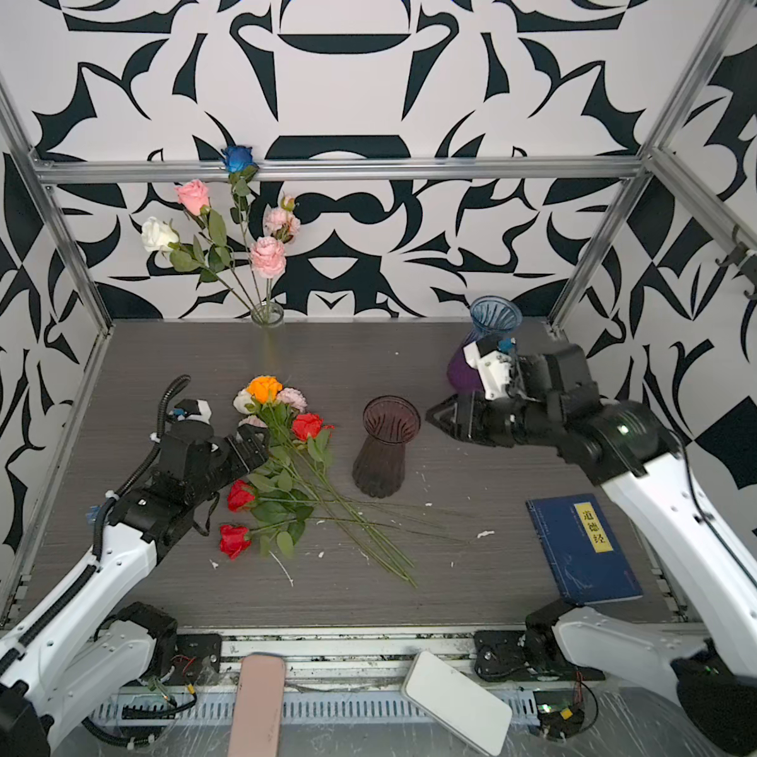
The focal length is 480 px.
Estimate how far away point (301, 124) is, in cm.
91.3
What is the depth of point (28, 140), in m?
0.917
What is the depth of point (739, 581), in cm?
40.0
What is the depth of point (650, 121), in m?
0.912
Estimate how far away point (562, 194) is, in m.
1.028
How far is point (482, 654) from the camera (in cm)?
75.1
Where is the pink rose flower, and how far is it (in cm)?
(195, 195), 84.2 cm
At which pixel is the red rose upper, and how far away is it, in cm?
(306, 426), 97.8 cm
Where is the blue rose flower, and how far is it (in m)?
(240, 160), 0.882 m
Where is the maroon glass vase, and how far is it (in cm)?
(390, 422), 84.4 cm
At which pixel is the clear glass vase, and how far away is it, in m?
(266, 313), 0.999 m
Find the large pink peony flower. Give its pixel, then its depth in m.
(267, 254), 0.881 m
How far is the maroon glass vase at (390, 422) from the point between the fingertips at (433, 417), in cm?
14.7
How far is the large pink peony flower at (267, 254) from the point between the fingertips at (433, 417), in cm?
42.3
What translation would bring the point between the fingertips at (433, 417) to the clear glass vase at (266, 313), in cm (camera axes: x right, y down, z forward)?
-27.4, -18.7, 29.3
